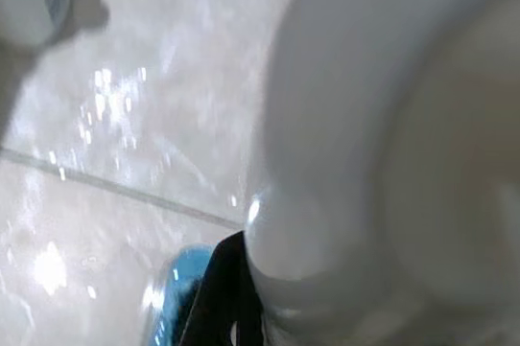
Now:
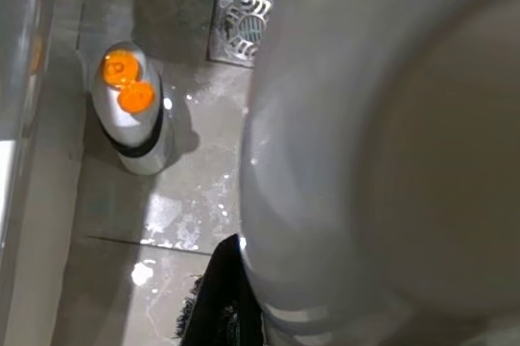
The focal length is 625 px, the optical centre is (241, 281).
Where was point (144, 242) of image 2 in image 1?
[4, 148]
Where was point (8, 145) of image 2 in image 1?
out of view
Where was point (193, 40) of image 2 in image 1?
out of view
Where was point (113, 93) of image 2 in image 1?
out of view
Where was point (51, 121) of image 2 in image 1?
out of view
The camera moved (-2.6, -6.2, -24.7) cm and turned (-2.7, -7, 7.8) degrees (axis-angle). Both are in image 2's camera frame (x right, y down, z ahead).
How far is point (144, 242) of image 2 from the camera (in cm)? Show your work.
Match in image 1: (4, 148)
Lens distortion: small
With the camera's turn undone = (4, 148) rotated by (2.7, 7, -7.8) degrees = (69, 150)
Shift in y = 150 − 242 = -92 px
Pixels from centre = 150 − 281 = -131 px
Depth = (focal length × move down − pixels from centre × move ahead) ÷ shift = (625 × (-6.2) − (-131) × (-24.7)) ÷ (-92) = (-3875 − 3235.7) ÷ (-92) = -7110.7 ÷ (-92) = 77.3 cm
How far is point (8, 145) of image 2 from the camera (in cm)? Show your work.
Match in image 1: out of view, so can't triangulate
Depth ≈ 34.9 cm
